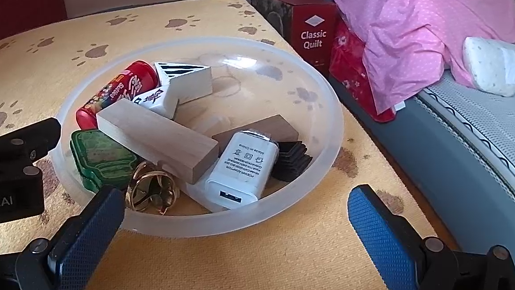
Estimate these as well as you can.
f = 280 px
1. If a push sent the pale wooden block near (158, 138) sliding toward the charger near (242, 169), which direction would it head from the camera's viewpoint, left or right?
right
2. Trimming the picture from its right side, which would disappear sooner: the charger near (242, 169) or the pale wooden block near (158, 138)?
the charger
3. With fake shallow focus locked on the nearest part of the scene, which of the charger near (242, 169) or the red cylindrical tube near (113, 92) would look crisper?
the charger
